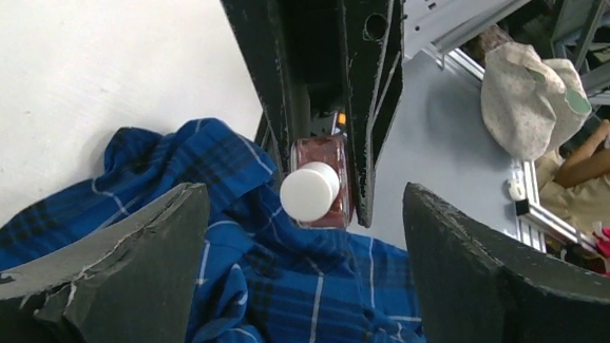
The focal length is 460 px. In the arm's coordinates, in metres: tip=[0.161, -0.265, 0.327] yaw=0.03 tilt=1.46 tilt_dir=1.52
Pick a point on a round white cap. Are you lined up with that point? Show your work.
Round white cap: at (309, 188)
Spot straight below the gripper: (302, 194)
Error right in the picture ≈ -0.001 m
Error up in the picture ≈ -0.001 m
Picture right, in the arm's axes = (cos(yaw), sin(yaw)) = (cos(0.03), sin(0.03)) = (1.000, 0.030)
Picture up, in the arm's axes = (-sin(yaw), cos(yaw)) = (-0.030, 1.000)
Move = error right × picture right + error up × picture up = -0.001 × (1.000, 0.030) + (-0.001) × (-0.030, 1.000) = (-0.001, -0.001) m
New position = tip + move = (0.161, -0.265) + (-0.001, -0.001) = (0.160, -0.266) m
Length of the move = √((-0.001)² + (-0.001)²) = 0.001 m
Lined up (within 0.02 m)? 0.001 < 0.02, so yes
